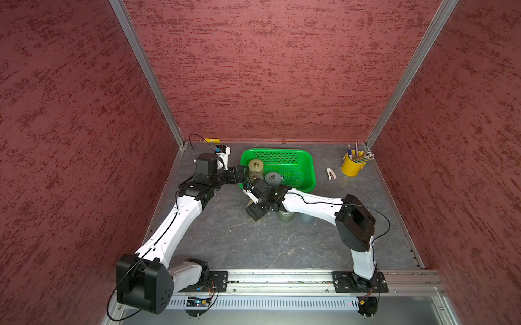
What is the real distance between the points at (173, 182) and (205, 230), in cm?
35.2
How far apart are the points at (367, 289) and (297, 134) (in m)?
0.84
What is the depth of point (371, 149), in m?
1.27
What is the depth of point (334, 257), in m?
0.82
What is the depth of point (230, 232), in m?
0.88
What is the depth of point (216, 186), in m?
0.66
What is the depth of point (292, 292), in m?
0.75
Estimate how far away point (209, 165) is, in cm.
61.0
